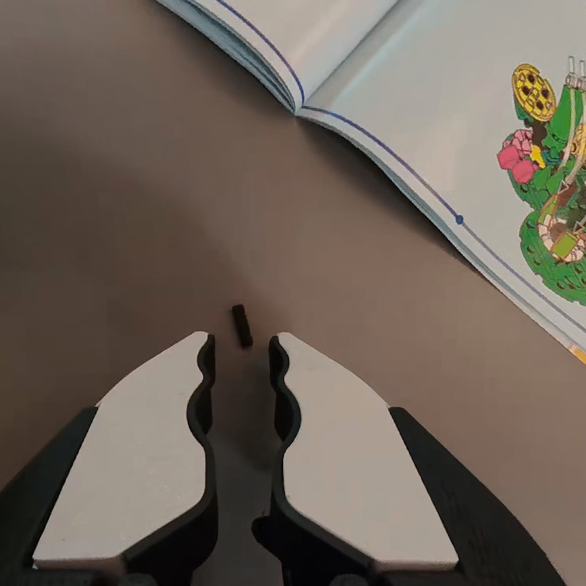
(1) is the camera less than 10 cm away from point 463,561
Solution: yes
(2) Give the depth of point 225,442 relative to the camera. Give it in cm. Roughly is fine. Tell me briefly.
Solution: Point 225,442 appears at a camera distance of 14 cm.
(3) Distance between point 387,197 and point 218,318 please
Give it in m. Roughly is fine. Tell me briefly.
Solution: The distance separating point 387,197 and point 218,318 is roughly 0.08 m.
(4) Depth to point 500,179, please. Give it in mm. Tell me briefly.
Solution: The z-distance from the camera to point 500,179 is 173 mm.
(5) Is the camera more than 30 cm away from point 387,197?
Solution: no
